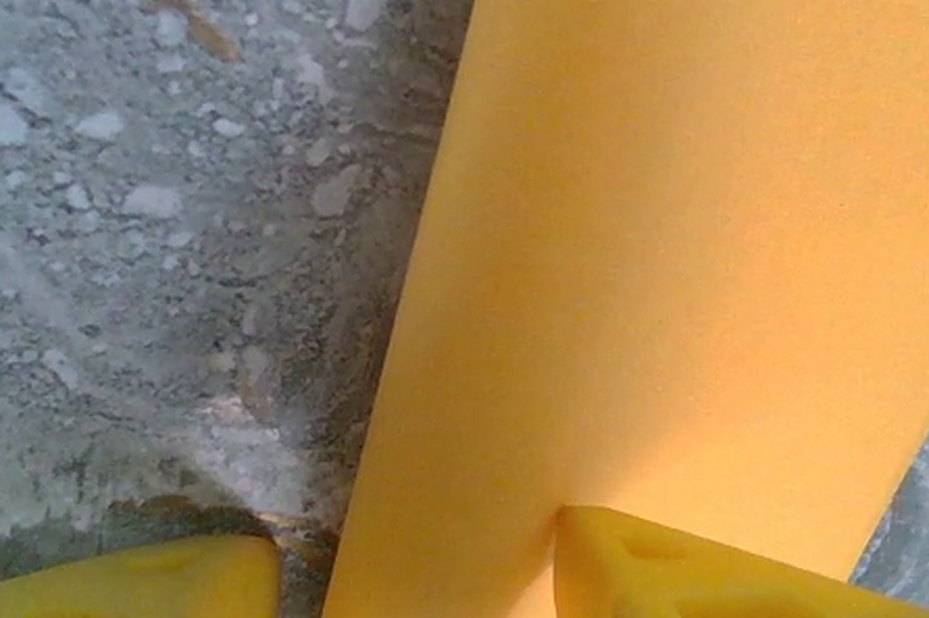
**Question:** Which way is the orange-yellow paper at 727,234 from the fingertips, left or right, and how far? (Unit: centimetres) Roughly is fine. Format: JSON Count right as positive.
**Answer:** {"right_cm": 4}

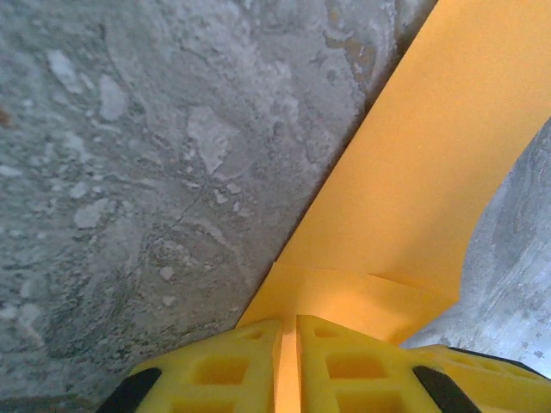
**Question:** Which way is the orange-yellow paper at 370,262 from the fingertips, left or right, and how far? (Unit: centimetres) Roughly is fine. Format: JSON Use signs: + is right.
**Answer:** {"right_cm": 3}

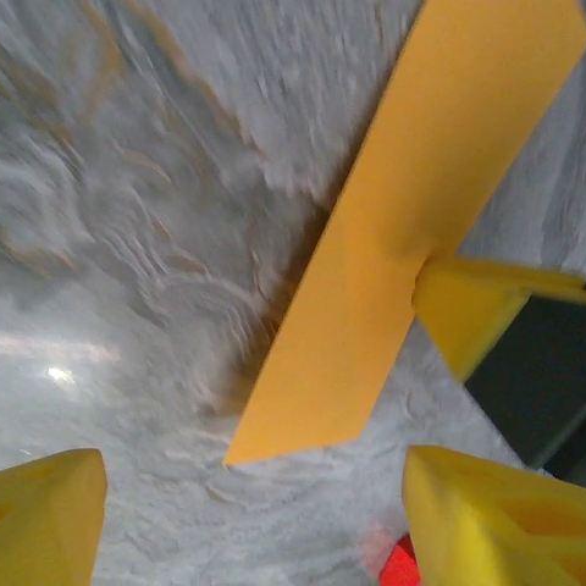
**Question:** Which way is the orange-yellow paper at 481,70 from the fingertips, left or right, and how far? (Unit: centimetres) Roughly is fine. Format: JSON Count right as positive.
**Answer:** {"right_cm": 8}

